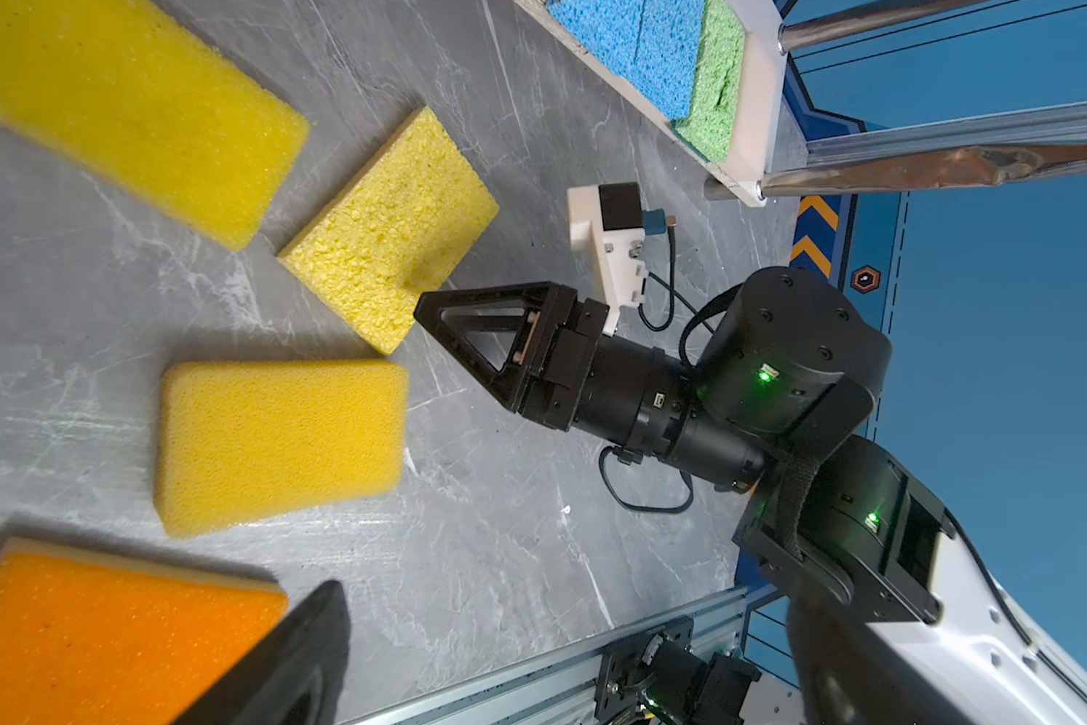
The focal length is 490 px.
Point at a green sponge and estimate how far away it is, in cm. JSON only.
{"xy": [706, 127], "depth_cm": 41.1}
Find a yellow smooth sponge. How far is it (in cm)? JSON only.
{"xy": [279, 437], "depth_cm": 24.1}
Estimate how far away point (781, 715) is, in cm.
44.6
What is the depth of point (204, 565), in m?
0.245
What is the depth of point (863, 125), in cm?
83.6
